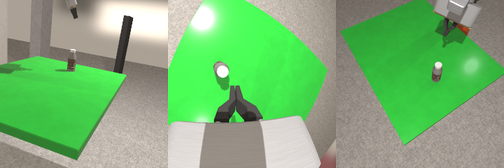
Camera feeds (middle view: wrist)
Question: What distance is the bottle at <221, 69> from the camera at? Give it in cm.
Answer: 27.4

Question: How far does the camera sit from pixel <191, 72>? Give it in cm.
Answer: 35.1

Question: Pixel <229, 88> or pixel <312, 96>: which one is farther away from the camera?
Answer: pixel <312, 96>

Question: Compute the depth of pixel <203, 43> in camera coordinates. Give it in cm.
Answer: 34.3

